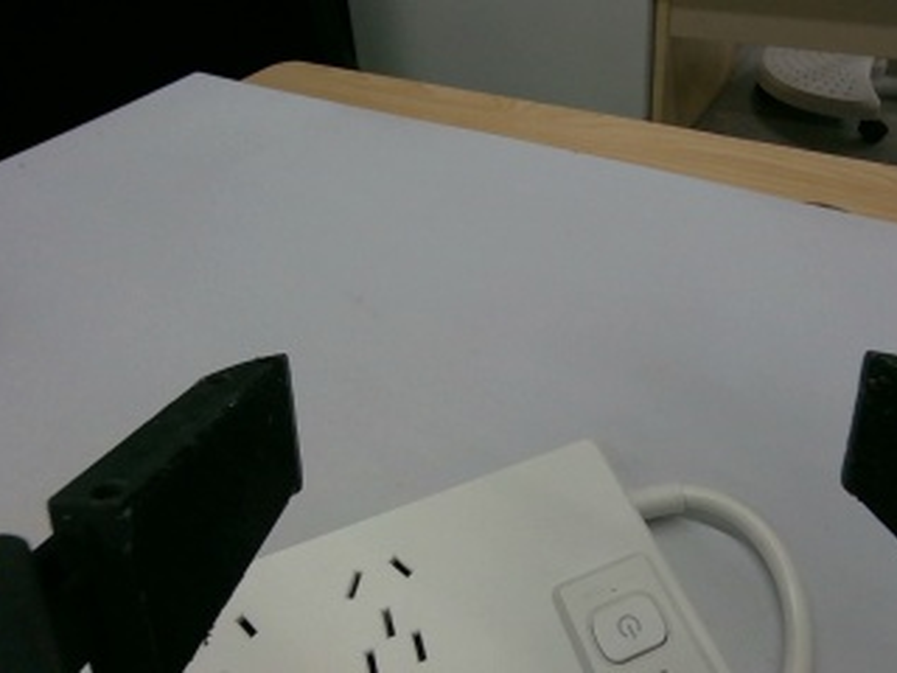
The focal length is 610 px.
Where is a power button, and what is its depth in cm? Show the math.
Position in the image: (623, 626)
Endpoints: (597, 643), (659, 612)
Span in pixels = sqrt((659 - 597)^2 + (643 - 612)^2) = 69 px
Physical span ≈ 1.8 cm
Distance from the camera = focal length * physical span / span in pixels = 610 * 1.8 / 69 = 15.9 cm
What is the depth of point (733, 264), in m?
0.294
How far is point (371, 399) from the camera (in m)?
0.252
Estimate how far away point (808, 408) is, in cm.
22.9
